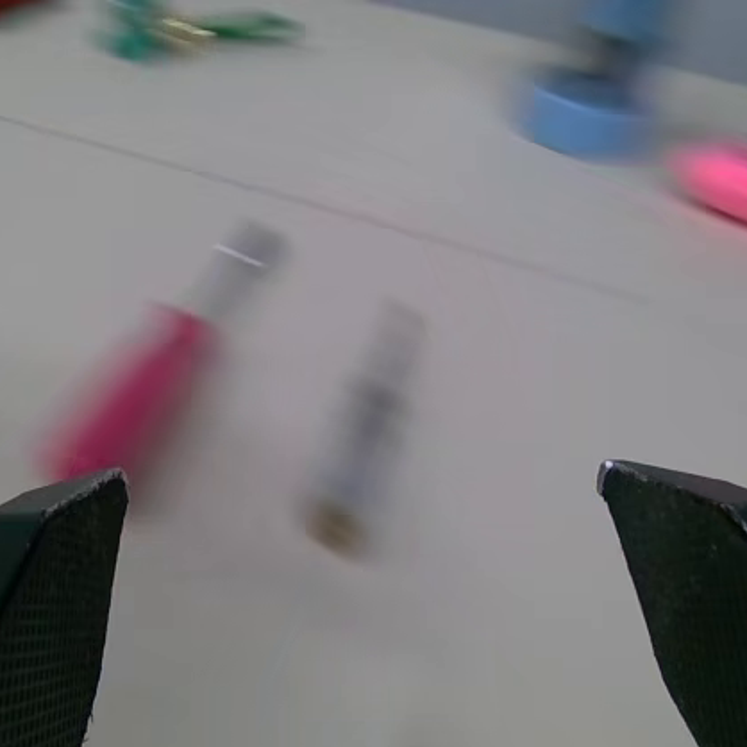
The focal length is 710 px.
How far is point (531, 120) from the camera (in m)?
0.43
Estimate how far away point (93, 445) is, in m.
0.21
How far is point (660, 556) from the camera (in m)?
0.09
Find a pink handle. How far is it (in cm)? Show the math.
Pixel: (145, 394)
Edge pixels: (107, 381), (169, 430)
Apparent size = √((169 - 107)² + (430 - 381)²) = 79 px
Actual size ≈ 2.5 cm
Distance from the camera = focal length × actual size / apparent size = 710 × 2.5 / 79 = 22.5 cm
